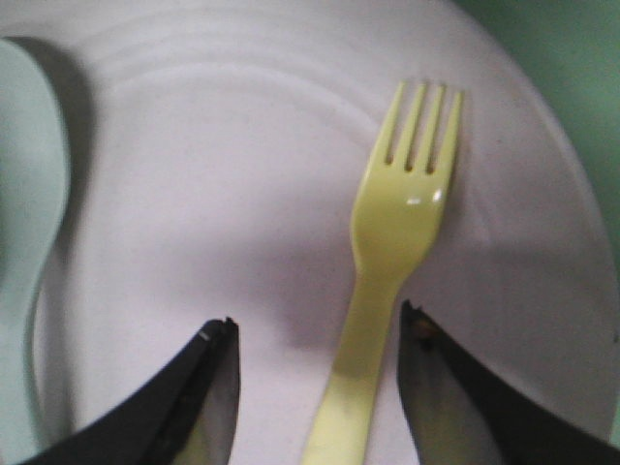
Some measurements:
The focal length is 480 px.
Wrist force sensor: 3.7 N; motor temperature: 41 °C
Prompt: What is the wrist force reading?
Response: 3.7 N

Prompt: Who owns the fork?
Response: Can't tell from the photo.

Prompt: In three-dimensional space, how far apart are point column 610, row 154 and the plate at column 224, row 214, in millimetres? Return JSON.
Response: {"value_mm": 118}

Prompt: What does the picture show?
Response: A yellow fork lies on a pale pinkish plate between two dark gripper fingers, with part of a pale green object at the left.

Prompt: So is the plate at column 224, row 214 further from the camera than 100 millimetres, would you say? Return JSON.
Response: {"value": true}

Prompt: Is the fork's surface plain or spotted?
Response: Plain

